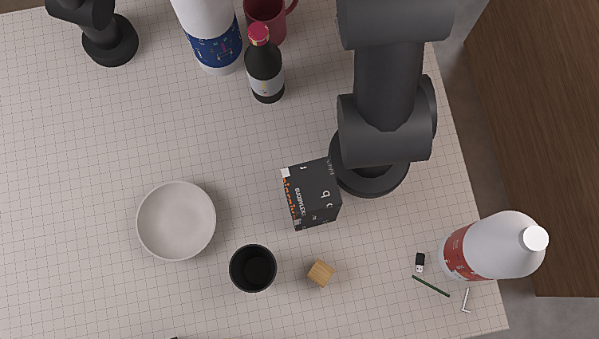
distance from the box seen at (312, 193) to the bottle seen at (494, 248): 24.9 cm.
camera range to the box seen at (312, 193): 78.7 cm.
the bottle seen at (494, 248) distance from viewpoint: 71.5 cm.
the cube seen at (320, 273) depth estimate: 92.7 cm.
the spot at pixel (67, 304) z-depth: 95.5 cm.
the spot at pixel (350, 238) depth estimate: 97.3 cm.
